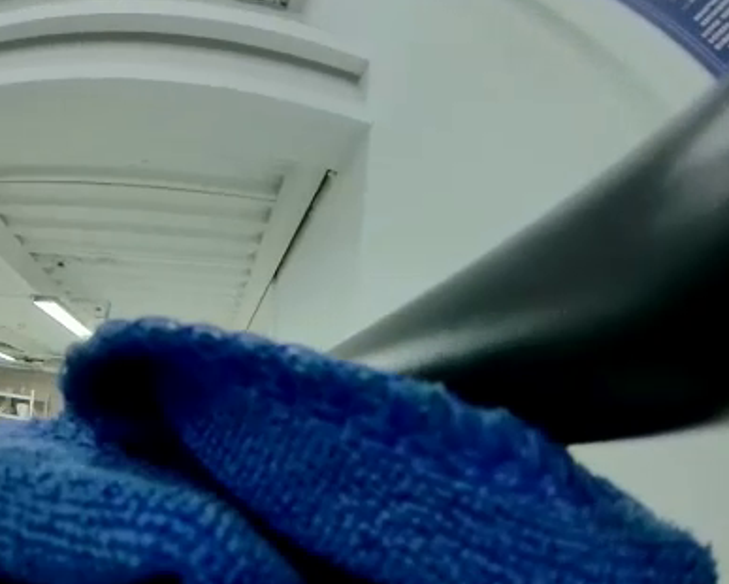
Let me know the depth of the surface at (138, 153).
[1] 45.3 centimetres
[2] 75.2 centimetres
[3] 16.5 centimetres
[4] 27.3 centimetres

2

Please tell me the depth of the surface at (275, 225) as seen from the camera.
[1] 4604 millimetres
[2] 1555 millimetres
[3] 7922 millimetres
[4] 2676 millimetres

2

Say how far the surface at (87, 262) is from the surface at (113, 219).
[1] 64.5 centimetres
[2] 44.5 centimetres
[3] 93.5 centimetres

1

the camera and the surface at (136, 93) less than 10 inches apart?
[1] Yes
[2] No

2

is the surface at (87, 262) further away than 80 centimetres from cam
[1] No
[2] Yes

2

